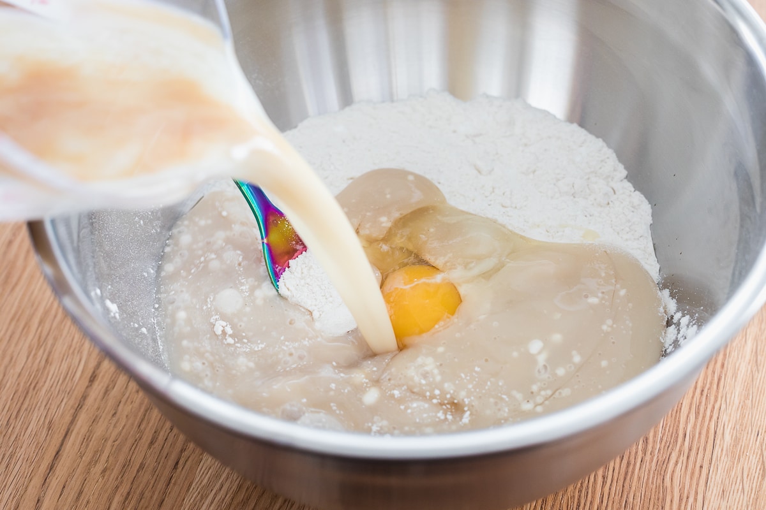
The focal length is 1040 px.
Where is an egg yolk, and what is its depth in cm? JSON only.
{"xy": [418, 299], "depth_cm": 48.3}
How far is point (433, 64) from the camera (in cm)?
57.1
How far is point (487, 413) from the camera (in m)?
0.44
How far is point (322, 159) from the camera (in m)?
0.54
